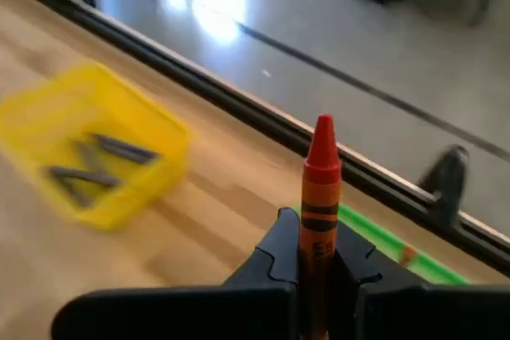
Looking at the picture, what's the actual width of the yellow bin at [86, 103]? 5.9 inches.
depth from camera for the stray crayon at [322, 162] 2.7 inches.
